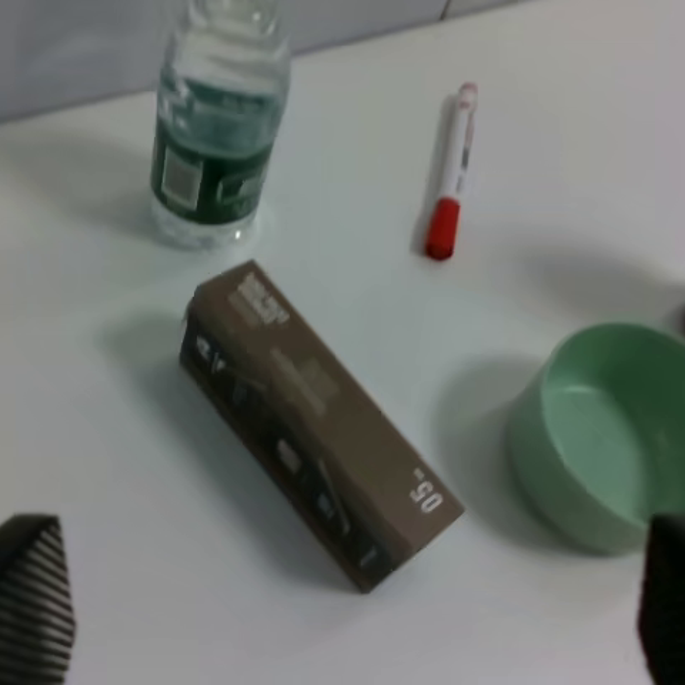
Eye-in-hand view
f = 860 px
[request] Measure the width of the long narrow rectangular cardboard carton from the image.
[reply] 59 millimeters.
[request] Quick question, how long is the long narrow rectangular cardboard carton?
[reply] 148 millimeters.
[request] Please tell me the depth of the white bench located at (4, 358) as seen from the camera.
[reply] 397 millimeters.
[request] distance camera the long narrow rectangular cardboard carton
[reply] 365 millimeters.
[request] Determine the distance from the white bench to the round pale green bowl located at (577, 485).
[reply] 266 millimeters.
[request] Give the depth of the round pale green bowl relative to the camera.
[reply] 392 millimeters.
